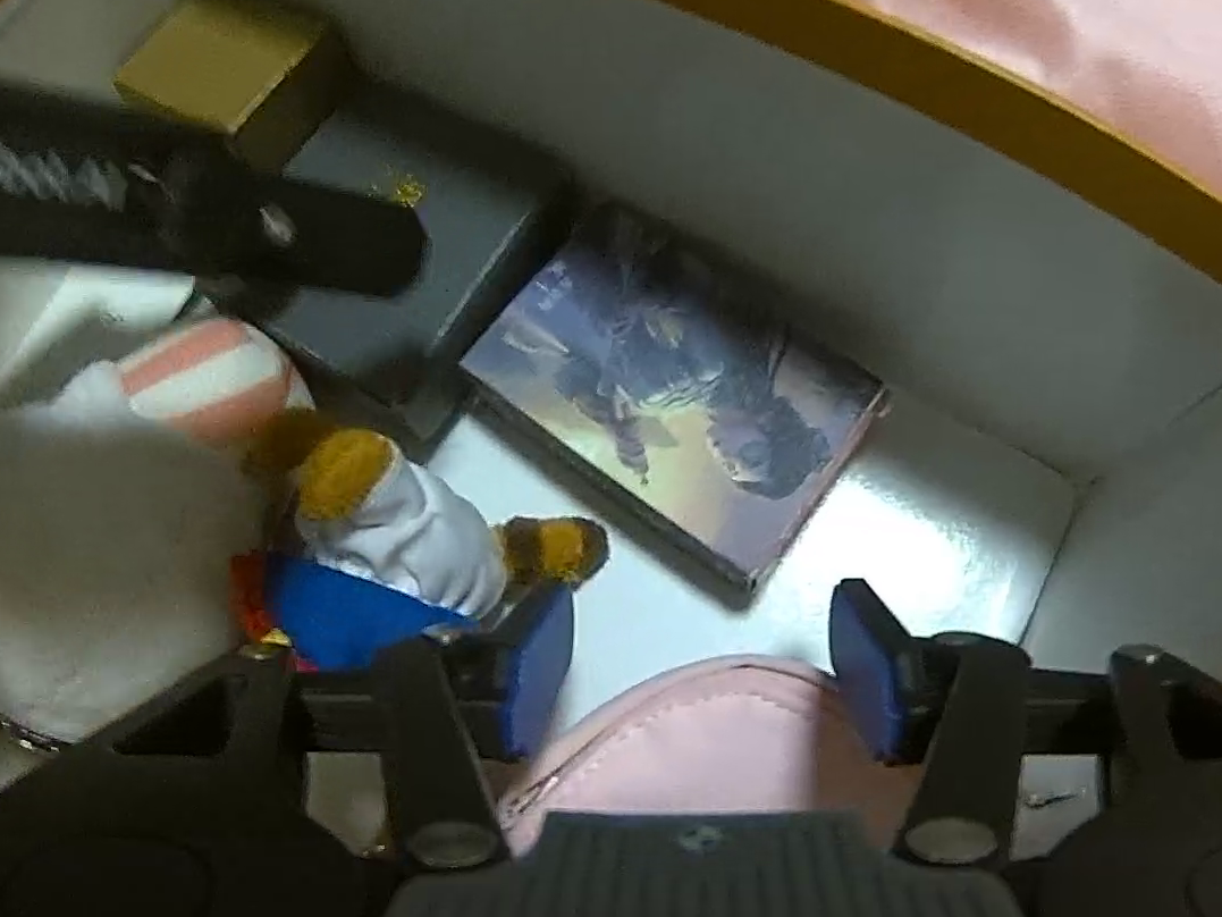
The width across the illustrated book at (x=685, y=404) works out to 5 cm.
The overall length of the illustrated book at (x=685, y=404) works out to 9 cm.
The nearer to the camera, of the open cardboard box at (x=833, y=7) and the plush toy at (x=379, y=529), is the open cardboard box.
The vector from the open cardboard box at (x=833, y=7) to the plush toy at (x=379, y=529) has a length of 12 cm.
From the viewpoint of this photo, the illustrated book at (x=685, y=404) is 19 cm away.
